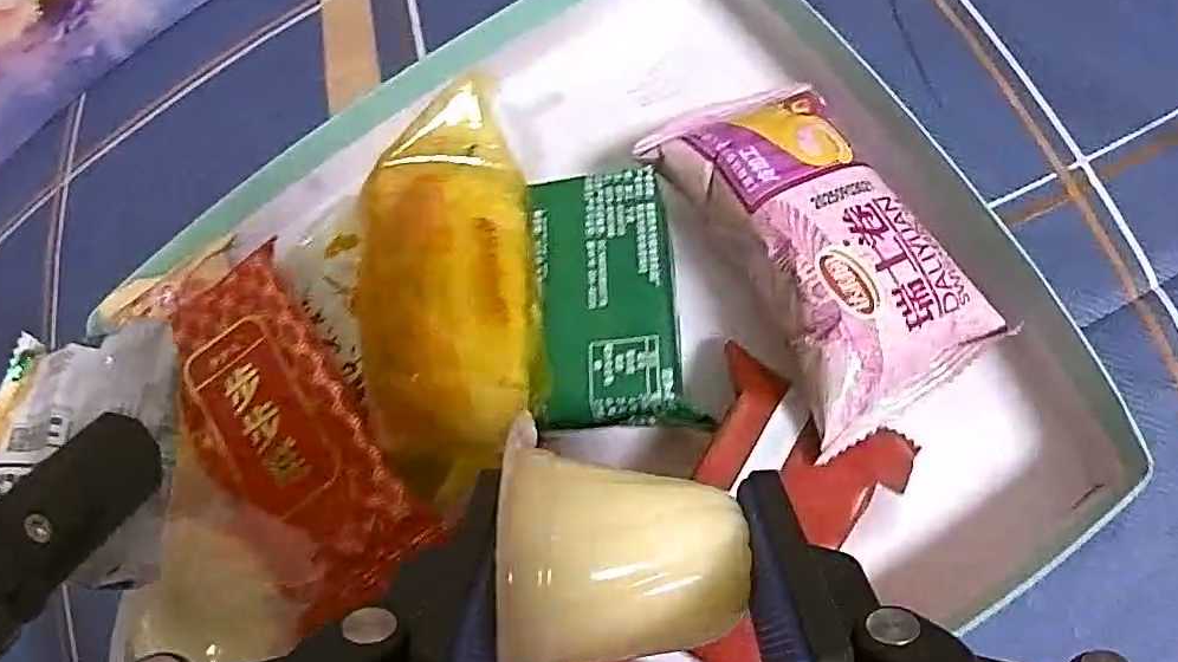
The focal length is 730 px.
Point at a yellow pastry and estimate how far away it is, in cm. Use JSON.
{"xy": [442, 281], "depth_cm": 17.6}
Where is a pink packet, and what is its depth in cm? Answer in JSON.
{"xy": [854, 267], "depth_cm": 16.5}
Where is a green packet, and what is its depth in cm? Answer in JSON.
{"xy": [608, 316], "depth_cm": 19.0}
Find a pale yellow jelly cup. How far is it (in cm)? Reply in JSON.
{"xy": [622, 563], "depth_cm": 10.0}
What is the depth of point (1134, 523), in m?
0.161
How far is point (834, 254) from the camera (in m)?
0.166
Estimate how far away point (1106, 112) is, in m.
0.204
